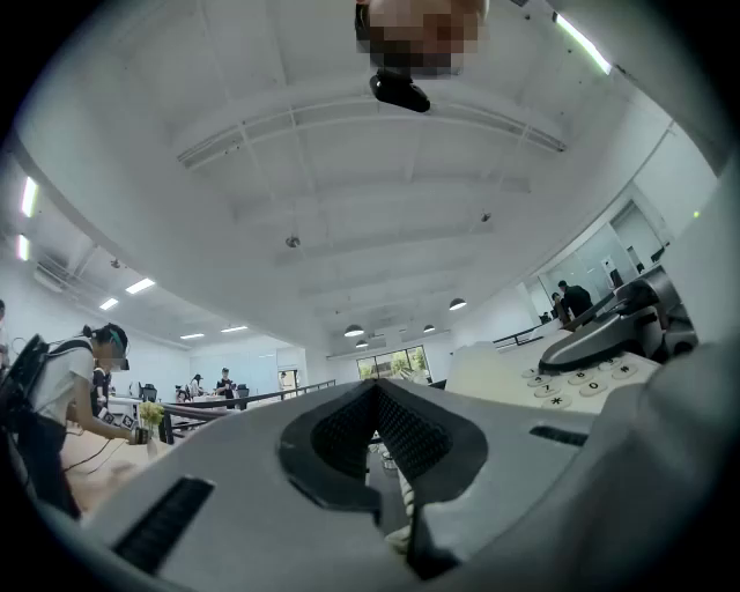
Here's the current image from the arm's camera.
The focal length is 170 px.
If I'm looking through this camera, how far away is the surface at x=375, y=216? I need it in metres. Estimated at 3.014 metres.
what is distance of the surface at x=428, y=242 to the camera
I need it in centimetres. I'd estimate 373.5 centimetres.
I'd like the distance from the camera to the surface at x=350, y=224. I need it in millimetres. Looks like 3065 millimetres.
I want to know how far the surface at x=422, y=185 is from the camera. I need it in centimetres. Looks like 258.5 centimetres.
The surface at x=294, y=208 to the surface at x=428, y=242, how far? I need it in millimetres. I'd say 2811 millimetres.
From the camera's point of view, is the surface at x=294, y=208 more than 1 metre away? yes
